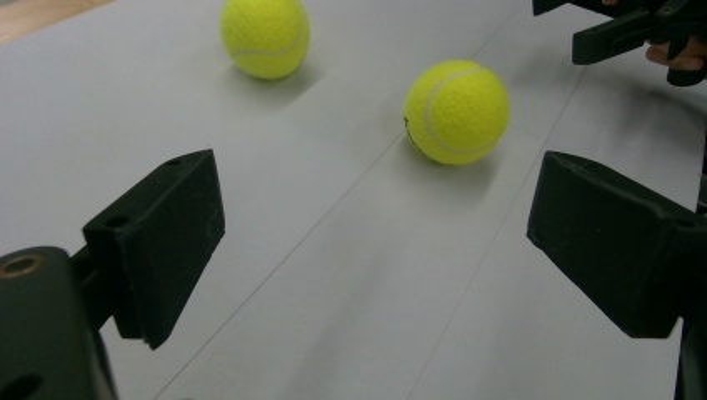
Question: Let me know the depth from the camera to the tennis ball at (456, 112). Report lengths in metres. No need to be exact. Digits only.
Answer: 0.21

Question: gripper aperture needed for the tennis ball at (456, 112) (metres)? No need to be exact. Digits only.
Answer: 0.06

